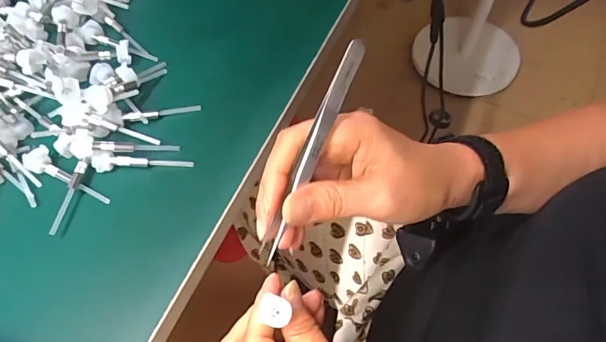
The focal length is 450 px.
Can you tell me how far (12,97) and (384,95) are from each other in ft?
3.715

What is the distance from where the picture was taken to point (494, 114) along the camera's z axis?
121.4 cm

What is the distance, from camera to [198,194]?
1.012 feet

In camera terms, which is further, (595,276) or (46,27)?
(46,27)

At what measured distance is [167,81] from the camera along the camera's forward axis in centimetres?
35.7

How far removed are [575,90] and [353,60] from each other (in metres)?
1.321

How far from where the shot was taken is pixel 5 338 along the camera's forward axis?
0.262 metres

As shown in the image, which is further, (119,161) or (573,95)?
(573,95)

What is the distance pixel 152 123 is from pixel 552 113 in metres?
1.279

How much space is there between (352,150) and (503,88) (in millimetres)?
1118

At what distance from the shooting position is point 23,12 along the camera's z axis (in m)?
0.383

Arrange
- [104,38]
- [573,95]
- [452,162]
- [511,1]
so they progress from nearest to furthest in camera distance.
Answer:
[452,162] < [104,38] < [511,1] < [573,95]

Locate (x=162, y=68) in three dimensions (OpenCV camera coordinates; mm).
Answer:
(-113, -83, 365)

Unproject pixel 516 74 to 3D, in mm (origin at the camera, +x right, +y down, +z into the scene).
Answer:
(598, -270, 1264)

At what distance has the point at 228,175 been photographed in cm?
31.2

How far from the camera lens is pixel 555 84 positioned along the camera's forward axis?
4.276 feet

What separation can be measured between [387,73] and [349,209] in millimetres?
1127

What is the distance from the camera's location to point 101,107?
31.9 centimetres

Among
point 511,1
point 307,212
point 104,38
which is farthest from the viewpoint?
point 511,1

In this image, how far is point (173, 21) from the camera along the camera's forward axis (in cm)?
39.5

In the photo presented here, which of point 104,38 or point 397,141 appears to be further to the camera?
point 104,38

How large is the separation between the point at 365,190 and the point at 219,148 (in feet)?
0.400

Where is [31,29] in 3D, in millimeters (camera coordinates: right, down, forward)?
(-225, -117, 376)
